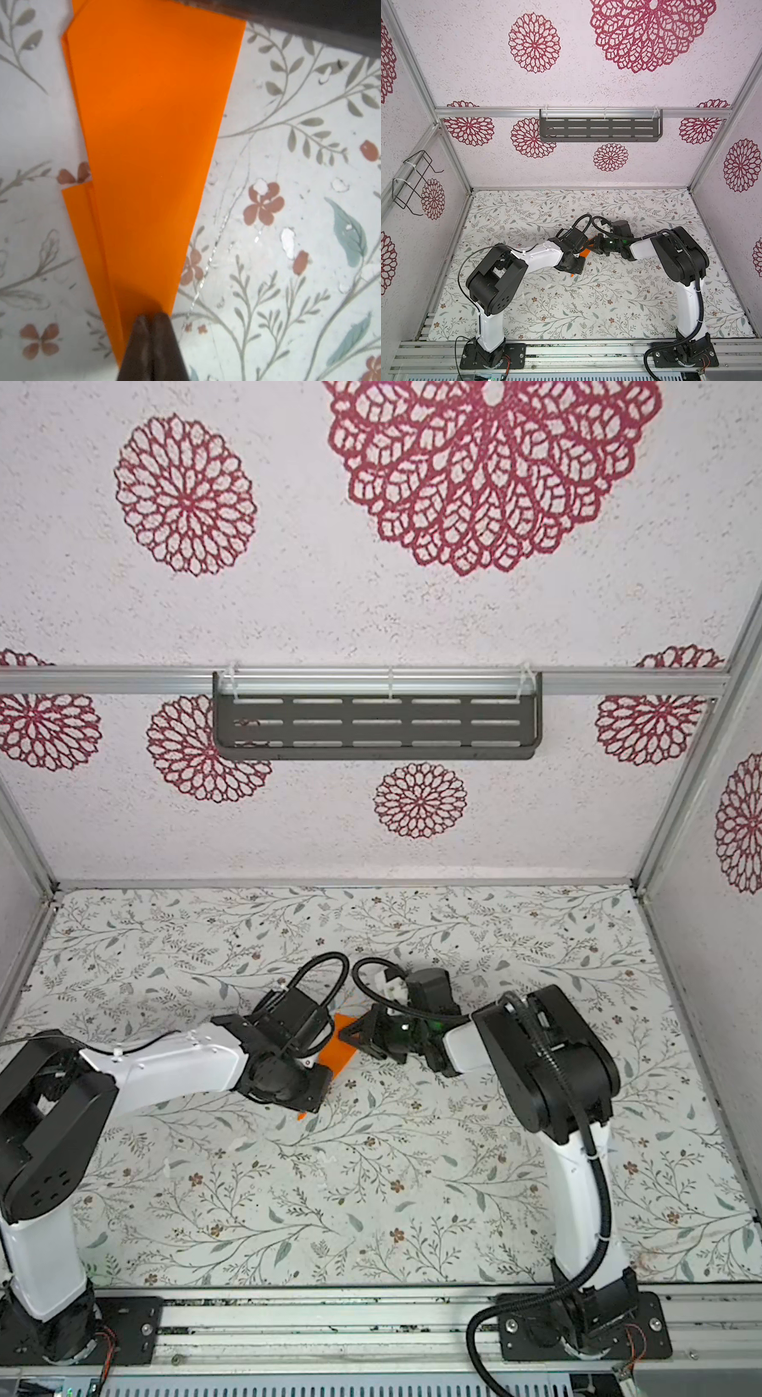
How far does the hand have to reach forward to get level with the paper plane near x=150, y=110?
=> 26 millimeters
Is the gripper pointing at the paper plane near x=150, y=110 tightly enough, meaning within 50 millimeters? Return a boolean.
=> false
